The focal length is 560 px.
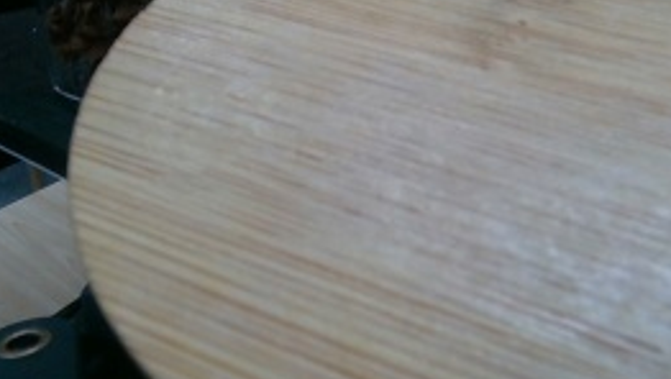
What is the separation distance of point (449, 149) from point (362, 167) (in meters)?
0.011

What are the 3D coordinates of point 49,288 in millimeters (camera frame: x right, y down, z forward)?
(-211, 73, 423)

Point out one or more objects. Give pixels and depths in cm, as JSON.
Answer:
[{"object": "bamboo lid", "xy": [487, 201], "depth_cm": 6.2}]

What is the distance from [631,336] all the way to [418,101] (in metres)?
0.037

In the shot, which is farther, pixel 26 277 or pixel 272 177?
pixel 26 277

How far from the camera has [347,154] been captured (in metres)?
0.068

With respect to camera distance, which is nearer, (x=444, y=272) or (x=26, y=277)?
(x=444, y=272)

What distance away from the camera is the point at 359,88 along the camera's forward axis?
0.244 feet

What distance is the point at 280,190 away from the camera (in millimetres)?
65

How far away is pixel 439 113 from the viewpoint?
0.071 metres

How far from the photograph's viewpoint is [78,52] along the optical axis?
0.687 ft

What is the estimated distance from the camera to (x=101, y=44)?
0.680ft

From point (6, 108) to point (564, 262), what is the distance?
206 millimetres

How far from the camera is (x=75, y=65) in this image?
212 millimetres

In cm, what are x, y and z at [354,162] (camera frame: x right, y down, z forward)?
(0.2, -0.3, 6.7)

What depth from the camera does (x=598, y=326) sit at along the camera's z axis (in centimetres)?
5.3
